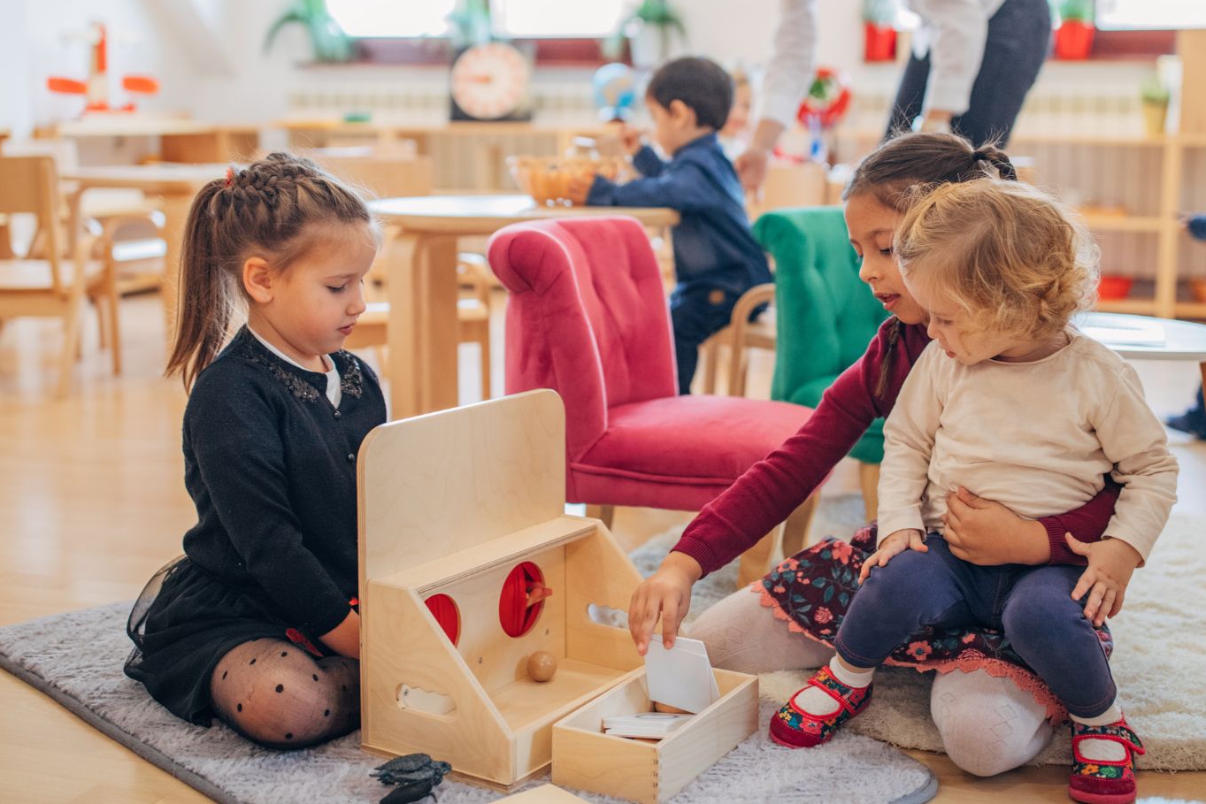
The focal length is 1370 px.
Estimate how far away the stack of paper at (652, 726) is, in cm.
149.3
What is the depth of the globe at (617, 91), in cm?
524.2
